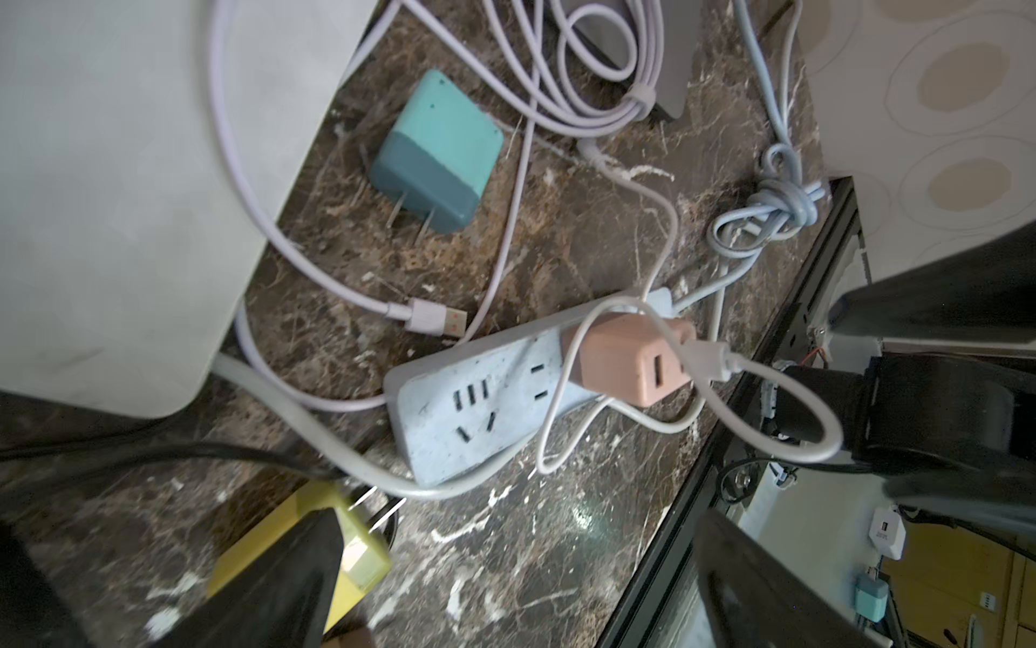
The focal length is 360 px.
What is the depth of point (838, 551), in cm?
47.0
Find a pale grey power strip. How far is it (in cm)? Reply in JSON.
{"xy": [469, 399], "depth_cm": 14.9}
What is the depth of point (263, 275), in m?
0.136
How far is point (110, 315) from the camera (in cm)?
10.2
